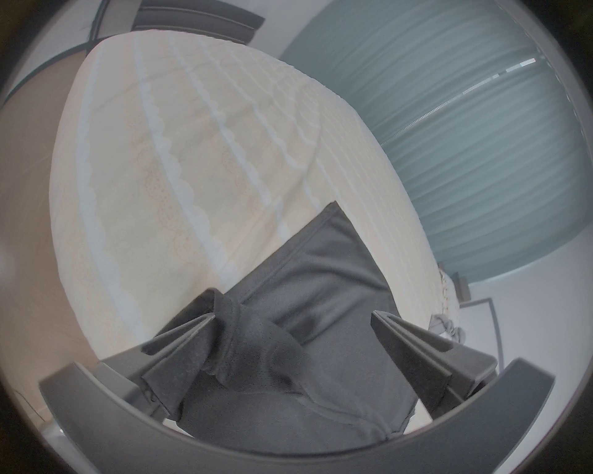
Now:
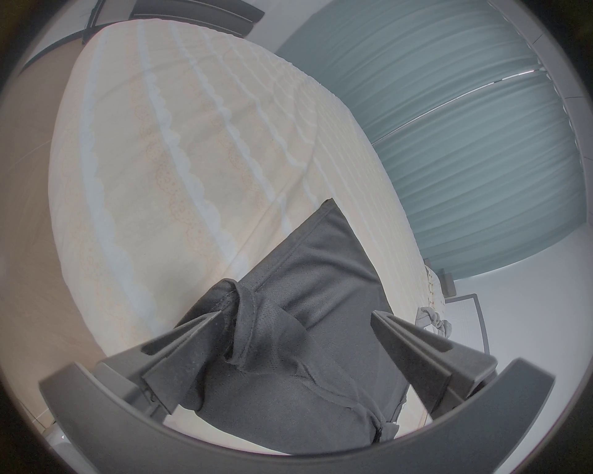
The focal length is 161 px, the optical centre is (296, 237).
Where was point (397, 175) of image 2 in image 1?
[407, 176]
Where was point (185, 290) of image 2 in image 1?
[170, 299]
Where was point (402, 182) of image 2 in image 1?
[412, 184]
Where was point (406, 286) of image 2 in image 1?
[418, 292]
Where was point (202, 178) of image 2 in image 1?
[192, 183]
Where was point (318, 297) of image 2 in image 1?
[318, 309]
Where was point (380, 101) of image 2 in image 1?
[386, 102]
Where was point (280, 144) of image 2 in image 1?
[279, 146]
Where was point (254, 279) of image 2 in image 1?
[243, 290]
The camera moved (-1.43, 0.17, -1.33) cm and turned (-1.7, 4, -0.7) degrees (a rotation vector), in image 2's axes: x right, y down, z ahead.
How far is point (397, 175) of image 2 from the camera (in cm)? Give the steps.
Same point in image 1: (407, 176)
Lens distortion: too large to triangulate
Estimated depth ≈ 132.9 cm
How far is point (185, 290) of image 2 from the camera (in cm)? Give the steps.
Same point in image 1: (170, 299)
Lens distortion: too large to triangulate
Estimated depth ≈ 9.7 cm
